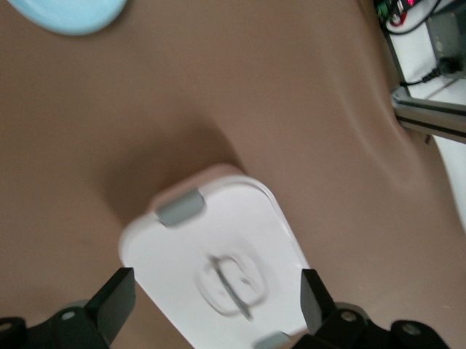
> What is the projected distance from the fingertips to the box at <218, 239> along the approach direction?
244 millimetres
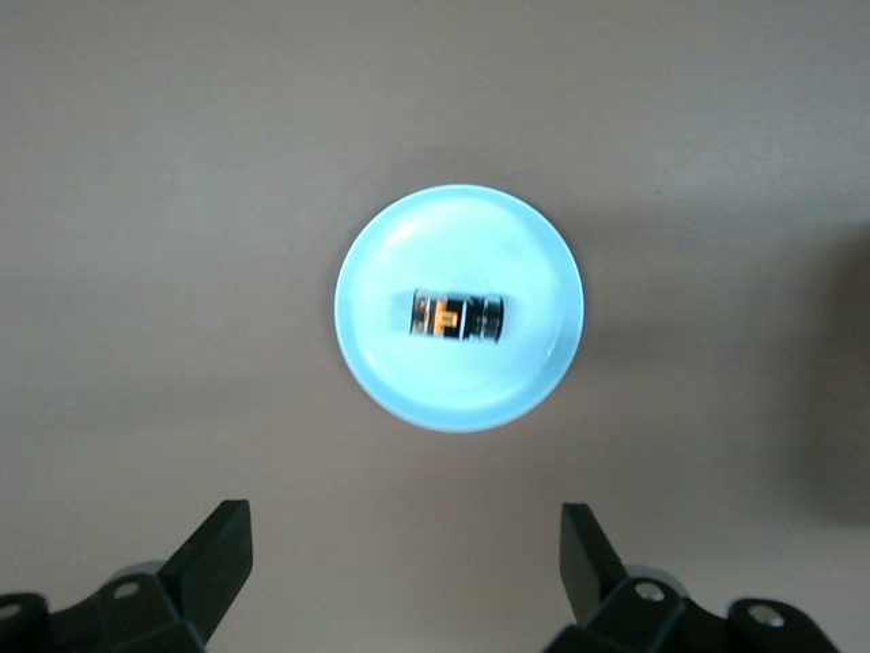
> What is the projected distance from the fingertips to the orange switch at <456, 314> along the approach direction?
217 millimetres
